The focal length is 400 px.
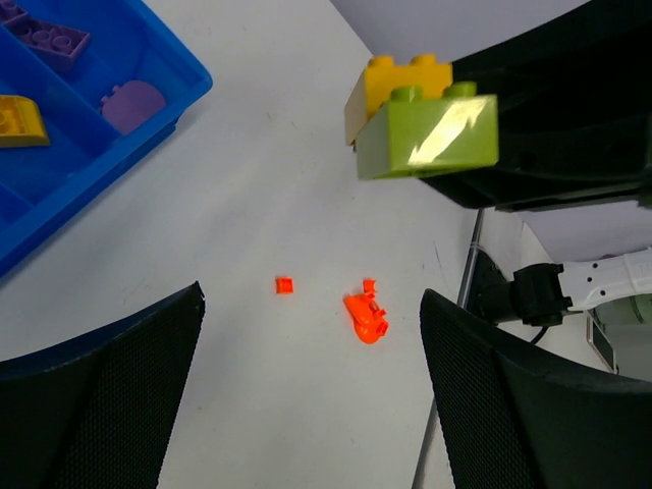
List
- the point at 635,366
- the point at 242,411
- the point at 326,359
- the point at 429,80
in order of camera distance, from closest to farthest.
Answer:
1. the point at 429,80
2. the point at 242,411
3. the point at 326,359
4. the point at 635,366

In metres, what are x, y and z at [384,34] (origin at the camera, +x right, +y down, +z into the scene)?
(0.103, -0.367, 0.682)

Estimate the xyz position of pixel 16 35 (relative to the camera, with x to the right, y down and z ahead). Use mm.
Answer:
(-238, -164, 306)

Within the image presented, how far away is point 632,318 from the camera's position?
99.0 cm

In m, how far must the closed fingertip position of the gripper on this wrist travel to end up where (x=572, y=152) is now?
0.113

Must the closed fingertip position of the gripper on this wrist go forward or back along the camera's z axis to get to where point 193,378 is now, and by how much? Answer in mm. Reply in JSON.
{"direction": "forward", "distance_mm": 193}

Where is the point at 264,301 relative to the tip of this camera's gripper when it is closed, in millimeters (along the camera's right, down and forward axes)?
(-56, 38, 259)

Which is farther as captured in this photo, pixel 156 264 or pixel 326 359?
pixel 326 359

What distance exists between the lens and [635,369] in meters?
1.196

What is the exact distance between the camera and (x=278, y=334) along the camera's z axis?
408 millimetres

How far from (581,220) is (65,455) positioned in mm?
946

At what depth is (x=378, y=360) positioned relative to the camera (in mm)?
488

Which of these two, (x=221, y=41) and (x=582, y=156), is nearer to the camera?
(x=582, y=156)

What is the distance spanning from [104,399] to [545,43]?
0.638ft

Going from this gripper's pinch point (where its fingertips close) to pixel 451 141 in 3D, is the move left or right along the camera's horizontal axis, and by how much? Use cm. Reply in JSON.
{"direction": "right", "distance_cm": 4.2}

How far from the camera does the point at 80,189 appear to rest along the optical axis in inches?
9.81

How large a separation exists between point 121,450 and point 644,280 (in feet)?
1.894

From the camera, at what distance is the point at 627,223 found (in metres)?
0.781

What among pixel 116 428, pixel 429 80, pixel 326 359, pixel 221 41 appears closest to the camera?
pixel 116 428

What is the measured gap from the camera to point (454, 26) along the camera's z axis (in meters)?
0.636

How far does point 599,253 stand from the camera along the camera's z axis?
85.7cm

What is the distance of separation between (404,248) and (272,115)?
261mm

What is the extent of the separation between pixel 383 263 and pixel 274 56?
0.308 m

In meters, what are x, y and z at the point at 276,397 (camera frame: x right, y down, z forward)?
(-0.047, 0.147, 0.388)

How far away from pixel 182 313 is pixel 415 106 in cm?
9.6

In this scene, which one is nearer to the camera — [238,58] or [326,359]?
[326,359]

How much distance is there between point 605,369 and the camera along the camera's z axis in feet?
3.162
